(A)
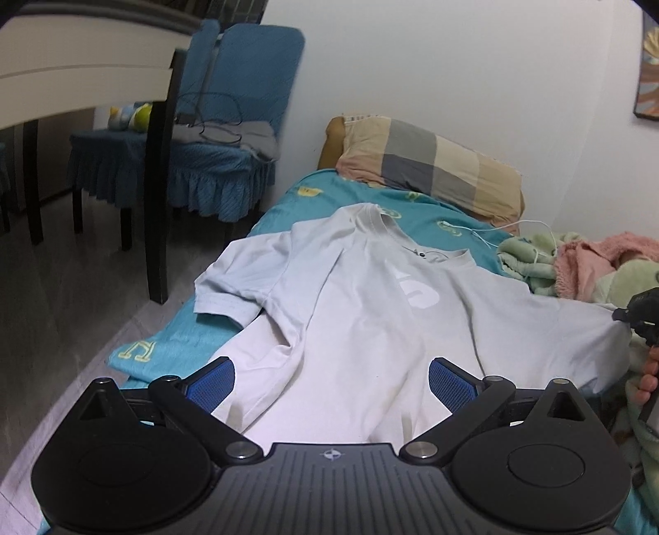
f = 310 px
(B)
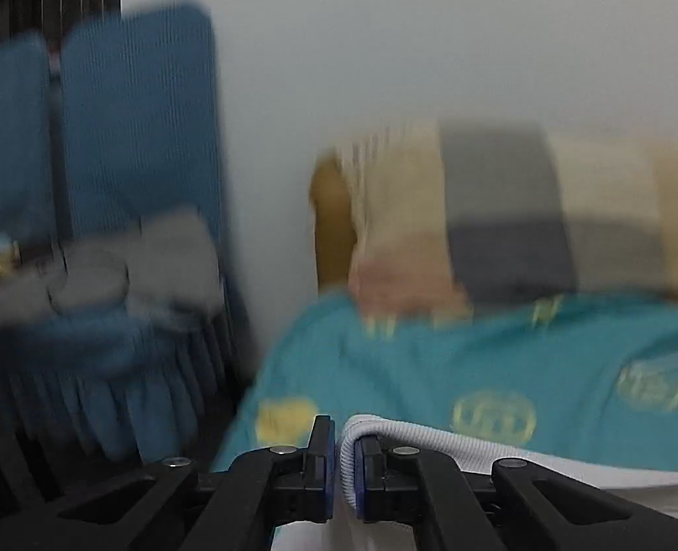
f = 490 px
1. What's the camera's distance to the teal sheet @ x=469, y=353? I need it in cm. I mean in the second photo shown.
About 44.7 centimeters.
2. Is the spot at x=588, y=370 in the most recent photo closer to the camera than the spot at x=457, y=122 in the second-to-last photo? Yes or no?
Yes.
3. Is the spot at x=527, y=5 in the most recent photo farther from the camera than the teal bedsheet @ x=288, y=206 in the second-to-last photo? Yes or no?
Yes.
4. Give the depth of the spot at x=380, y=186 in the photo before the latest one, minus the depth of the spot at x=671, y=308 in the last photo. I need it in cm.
38.1 centimeters.
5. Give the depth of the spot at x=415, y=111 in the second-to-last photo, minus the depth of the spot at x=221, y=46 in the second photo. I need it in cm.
18.9 centimeters.
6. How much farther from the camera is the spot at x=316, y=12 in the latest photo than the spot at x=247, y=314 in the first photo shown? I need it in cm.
52.8 centimeters.
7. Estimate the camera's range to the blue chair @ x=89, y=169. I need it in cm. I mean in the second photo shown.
About 89.0 centimeters.
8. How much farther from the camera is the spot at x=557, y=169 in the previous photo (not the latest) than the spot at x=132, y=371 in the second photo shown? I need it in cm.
42.9 centimeters.
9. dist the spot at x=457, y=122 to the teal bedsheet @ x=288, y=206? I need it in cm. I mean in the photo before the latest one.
About 89.3 centimeters.
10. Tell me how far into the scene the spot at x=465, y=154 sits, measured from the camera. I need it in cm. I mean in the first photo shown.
About 95.5 centimeters.
